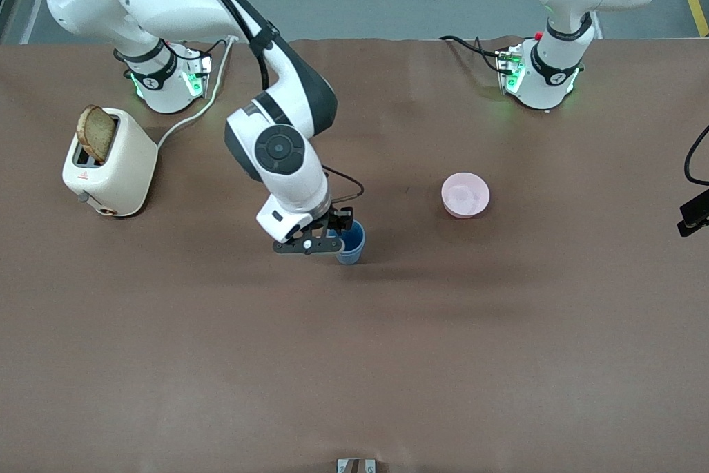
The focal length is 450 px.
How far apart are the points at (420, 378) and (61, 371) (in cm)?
82.5
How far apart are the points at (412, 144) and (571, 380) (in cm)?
70.5
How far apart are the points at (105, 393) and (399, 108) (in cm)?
103.5
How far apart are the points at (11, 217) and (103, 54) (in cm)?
55.7
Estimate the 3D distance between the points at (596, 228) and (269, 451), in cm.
94.9
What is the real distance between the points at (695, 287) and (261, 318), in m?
1.043
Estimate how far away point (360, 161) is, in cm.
123.5
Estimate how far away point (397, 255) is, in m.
1.136
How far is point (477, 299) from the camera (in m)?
1.089
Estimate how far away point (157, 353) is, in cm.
106.6
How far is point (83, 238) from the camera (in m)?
1.172
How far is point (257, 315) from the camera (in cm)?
109.3
